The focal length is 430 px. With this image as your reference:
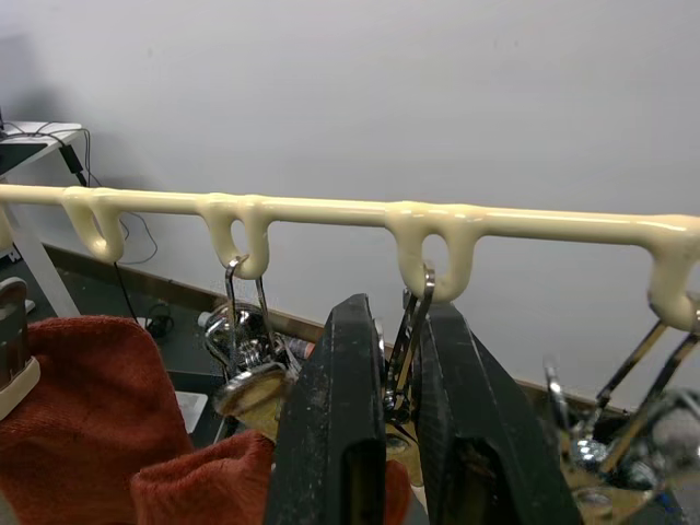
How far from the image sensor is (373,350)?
73 millimetres

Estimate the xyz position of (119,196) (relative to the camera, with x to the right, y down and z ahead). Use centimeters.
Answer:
(-5.5, -1.5, 10.1)

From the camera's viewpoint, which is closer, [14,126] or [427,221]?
[427,221]

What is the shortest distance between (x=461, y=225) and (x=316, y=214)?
2.9 cm

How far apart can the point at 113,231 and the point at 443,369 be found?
87 mm

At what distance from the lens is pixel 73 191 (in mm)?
104

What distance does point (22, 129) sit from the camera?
0.910 m

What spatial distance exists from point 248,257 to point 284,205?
16 millimetres

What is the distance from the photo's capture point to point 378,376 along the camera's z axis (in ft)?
0.235

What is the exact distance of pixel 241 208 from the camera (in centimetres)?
9.1

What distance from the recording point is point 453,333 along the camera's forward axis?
0.077 m

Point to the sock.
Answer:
(100, 406)

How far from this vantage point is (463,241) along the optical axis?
0.260ft

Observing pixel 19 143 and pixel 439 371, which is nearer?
pixel 439 371

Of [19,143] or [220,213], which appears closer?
[220,213]

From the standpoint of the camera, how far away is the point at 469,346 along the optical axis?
7.4cm

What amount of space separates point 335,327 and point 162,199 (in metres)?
0.052

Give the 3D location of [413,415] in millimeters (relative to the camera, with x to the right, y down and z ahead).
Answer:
(12, 31, 84)
